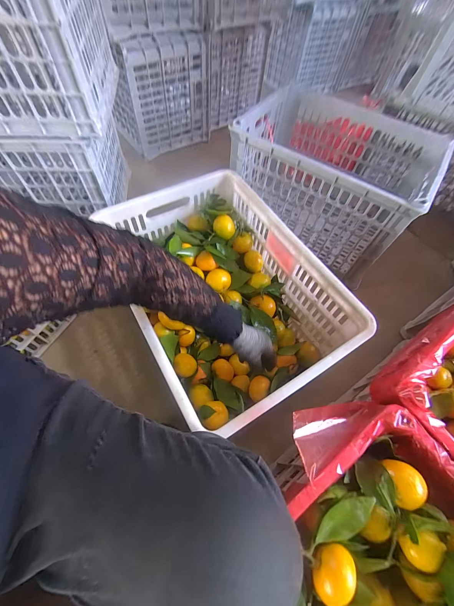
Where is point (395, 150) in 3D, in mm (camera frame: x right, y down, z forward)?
(522, -474, 816)

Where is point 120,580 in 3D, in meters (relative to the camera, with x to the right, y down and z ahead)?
(-0.073, 0.192, 0.182)

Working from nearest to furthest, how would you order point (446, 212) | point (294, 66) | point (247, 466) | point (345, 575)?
point (247, 466)
point (345, 575)
point (446, 212)
point (294, 66)

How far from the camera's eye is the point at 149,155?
1.096m

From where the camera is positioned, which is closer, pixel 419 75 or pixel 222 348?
pixel 222 348

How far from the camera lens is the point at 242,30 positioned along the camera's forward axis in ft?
3.146

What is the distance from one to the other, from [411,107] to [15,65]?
105.0 cm

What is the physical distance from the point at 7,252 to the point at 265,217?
51.2 cm

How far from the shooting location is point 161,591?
0.557 ft

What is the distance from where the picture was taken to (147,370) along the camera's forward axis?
0.651 meters

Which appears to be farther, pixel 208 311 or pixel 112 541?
pixel 208 311

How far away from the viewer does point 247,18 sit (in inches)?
35.40

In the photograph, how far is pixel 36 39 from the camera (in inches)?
18.36

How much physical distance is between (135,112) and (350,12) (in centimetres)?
125.1

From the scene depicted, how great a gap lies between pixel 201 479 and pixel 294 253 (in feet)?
1.480

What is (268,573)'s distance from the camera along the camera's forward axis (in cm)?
17.2

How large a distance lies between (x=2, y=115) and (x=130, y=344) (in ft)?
1.867

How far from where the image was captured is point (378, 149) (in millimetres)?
836

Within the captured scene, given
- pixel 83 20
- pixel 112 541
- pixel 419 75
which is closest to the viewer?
pixel 112 541

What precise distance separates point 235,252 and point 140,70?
0.715 metres

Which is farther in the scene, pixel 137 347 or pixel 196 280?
pixel 137 347

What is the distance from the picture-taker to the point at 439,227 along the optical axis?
99.8 centimetres

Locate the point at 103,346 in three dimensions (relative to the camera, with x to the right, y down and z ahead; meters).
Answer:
(-0.321, 0.113, 0.681)
